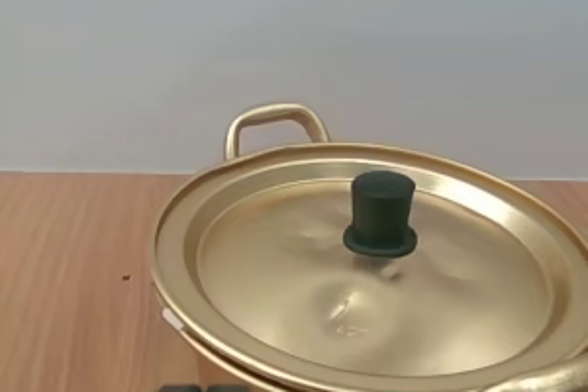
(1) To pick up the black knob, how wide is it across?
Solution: 2.1 cm
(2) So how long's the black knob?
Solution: 3.2 cm
